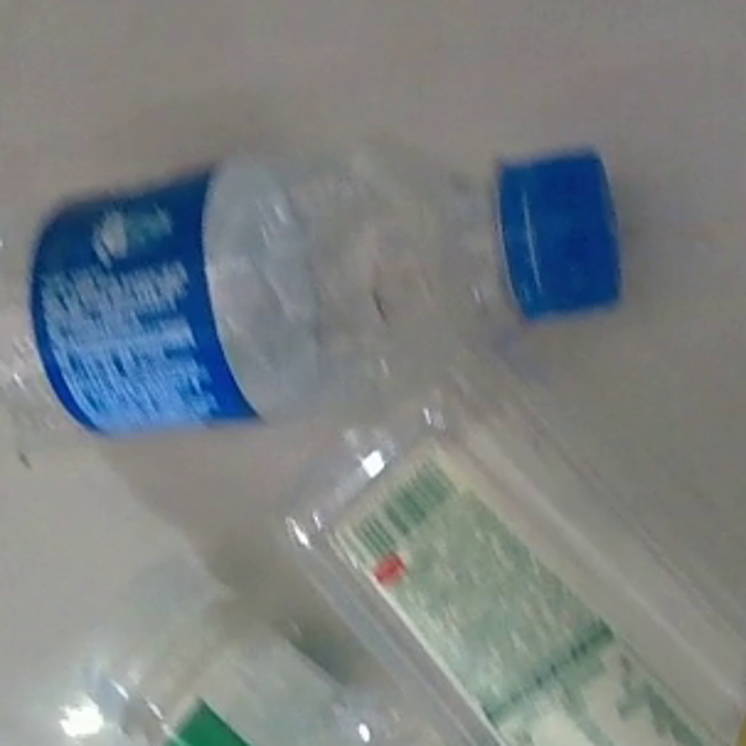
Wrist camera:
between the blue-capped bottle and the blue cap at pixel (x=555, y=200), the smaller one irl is the blue cap.
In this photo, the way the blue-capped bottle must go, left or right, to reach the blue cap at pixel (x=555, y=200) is right.
